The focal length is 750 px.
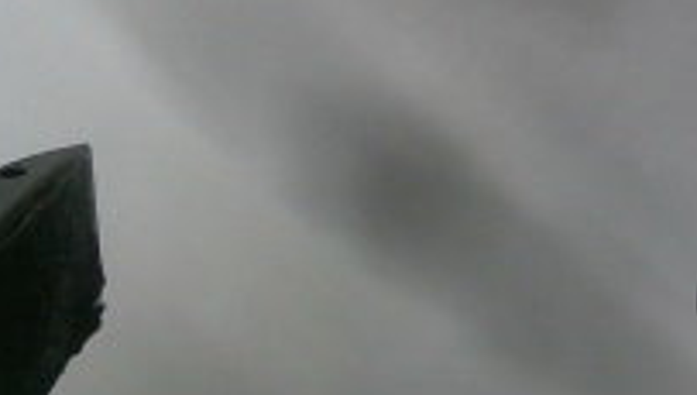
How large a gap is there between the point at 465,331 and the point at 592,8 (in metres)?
0.069

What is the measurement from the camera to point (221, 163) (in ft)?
0.478

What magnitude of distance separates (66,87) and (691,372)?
141 millimetres

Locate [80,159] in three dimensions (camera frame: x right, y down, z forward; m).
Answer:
(-0.033, -0.005, 0.091)

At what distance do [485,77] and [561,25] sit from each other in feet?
0.054

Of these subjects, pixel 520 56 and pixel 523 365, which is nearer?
pixel 520 56

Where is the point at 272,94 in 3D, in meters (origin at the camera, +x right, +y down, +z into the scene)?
(-0.015, -0.020, 0.141)

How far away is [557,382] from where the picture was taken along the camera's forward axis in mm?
162

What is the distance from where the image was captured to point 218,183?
14.7cm

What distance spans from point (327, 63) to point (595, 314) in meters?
0.076

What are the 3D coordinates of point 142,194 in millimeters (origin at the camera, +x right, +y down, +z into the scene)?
(-41, -1, 148)

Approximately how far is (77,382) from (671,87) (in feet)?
0.445

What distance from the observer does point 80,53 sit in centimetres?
13.8

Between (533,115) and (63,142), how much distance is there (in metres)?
0.091

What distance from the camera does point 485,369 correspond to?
16.1 cm

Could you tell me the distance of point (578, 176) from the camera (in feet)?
0.482

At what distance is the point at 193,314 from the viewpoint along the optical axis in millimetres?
156

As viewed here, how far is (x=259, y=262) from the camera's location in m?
0.153

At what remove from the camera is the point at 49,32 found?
0.449ft

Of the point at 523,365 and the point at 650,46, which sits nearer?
the point at 650,46
